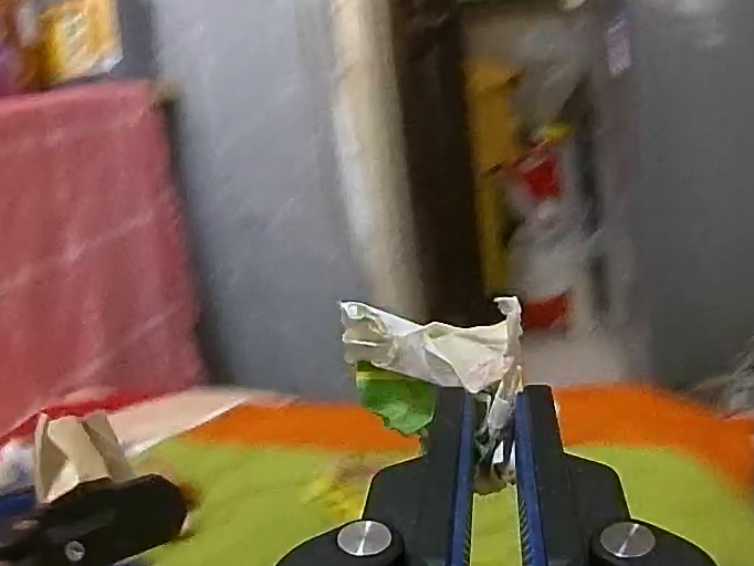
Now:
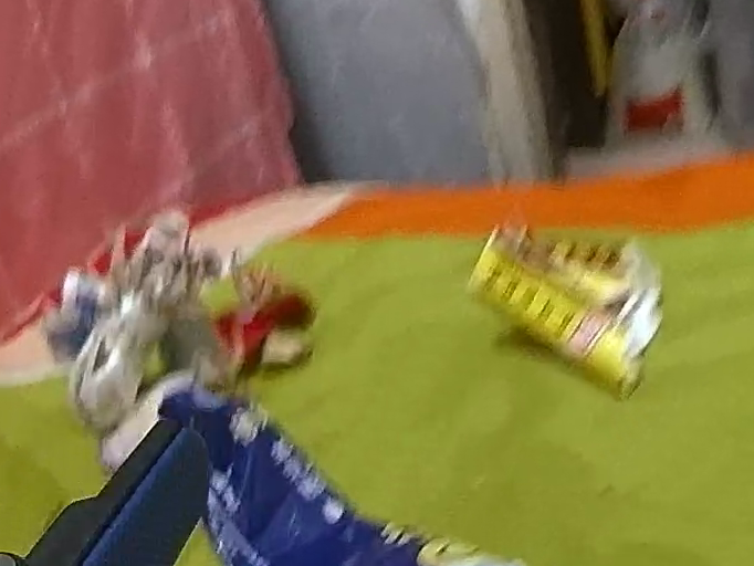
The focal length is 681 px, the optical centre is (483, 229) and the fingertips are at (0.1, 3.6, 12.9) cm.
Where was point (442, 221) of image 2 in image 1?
[310, 439]
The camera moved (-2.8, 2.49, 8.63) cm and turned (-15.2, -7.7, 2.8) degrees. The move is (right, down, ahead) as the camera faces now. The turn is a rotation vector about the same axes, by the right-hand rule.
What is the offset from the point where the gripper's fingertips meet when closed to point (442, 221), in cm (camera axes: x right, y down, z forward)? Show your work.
Match in image 1: (310, 439)
Lens distortion: too large to triangulate
Depth ≈ 33.9 cm
Right of the camera = (x − centre x) × depth ÷ focal length = (442 − 483) × 33.9 ÷ 681 = -2.0 cm
Down from the camera = (y − centre y) × depth ÷ focal length = (221 − 229) × 33.9 ÷ 681 = -0.4 cm
From the fingertips = (right, down, depth) − fingertips = (-2.0, -0.4, 33.9) − (0.1, 3.6, 12.9) = (-2.1, -4.0, 21.0) cm
Is that point where the fingertips would close? no
